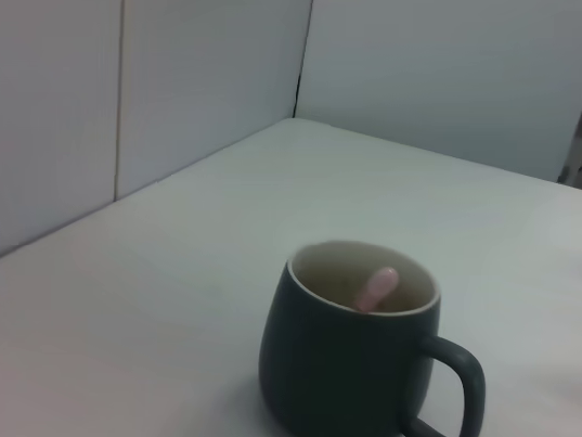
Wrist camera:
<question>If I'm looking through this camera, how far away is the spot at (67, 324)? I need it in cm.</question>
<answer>approx. 40.9 cm</answer>
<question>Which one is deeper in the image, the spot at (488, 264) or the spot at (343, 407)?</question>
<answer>the spot at (488, 264)</answer>
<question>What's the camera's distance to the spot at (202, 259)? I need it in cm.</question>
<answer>approx. 50.9 cm</answer>
